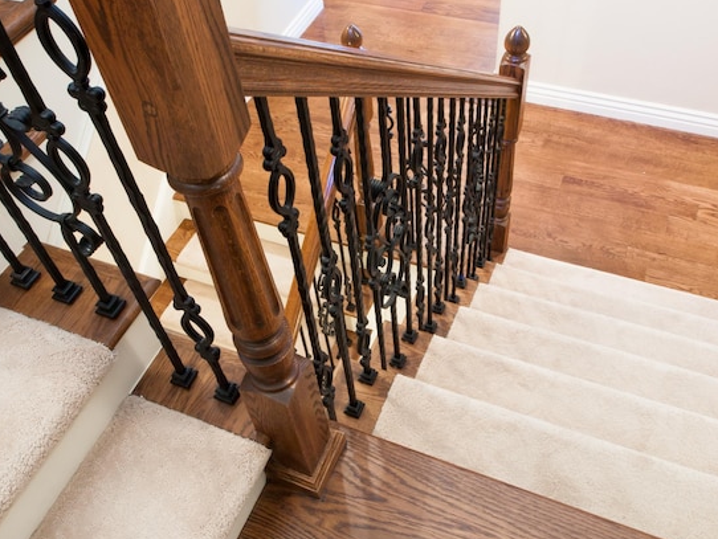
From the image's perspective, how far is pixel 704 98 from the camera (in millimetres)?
3698

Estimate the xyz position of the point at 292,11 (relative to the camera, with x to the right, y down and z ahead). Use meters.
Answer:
(-0.45, -1.75, 4.40)

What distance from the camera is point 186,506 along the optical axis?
112 cm

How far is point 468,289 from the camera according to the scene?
267 centimetres

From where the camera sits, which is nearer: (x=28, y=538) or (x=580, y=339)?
(x=28, y=538)

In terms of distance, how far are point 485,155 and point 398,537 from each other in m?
1.57

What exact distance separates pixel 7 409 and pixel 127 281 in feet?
0.97

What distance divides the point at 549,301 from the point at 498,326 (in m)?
0.51

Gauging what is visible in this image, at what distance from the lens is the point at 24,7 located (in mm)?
1507

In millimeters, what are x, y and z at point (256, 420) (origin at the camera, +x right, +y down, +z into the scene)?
(-187, 275, 1191)

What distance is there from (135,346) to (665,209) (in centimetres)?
306

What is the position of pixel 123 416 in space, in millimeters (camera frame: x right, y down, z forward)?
(-446, 279, 1239)

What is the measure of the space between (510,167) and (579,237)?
934 millimetres

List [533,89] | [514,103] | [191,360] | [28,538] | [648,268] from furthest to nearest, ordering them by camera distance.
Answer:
[533,89]
[648,268]
[514,103]
[191,360]
[28,538]

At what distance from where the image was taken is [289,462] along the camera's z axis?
1.24 meters

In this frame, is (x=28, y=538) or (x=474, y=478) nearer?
(x=28, y=538)

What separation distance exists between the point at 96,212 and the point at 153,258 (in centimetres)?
235

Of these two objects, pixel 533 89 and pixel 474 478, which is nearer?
pixel 474 478

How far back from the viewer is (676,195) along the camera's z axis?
3.54 metres

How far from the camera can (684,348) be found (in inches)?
94.2

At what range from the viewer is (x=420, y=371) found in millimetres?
1936

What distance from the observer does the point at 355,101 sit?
113 cm

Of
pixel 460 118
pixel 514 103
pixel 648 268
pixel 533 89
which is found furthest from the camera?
pixel 533 89
